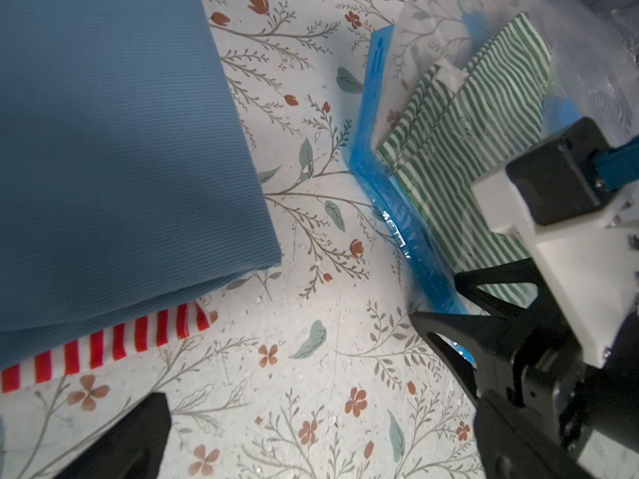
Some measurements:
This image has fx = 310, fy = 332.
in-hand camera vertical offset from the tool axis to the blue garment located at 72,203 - up by 0.05 metres
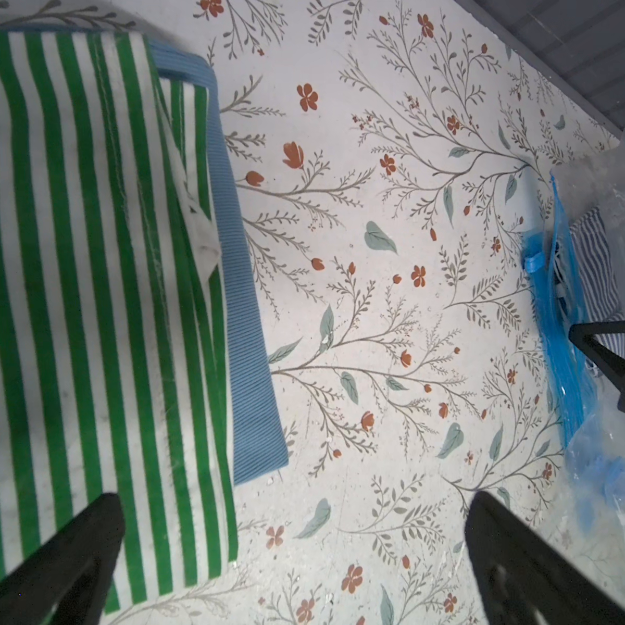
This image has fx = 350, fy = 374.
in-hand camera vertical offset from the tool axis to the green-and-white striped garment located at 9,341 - up by 0.03 metres
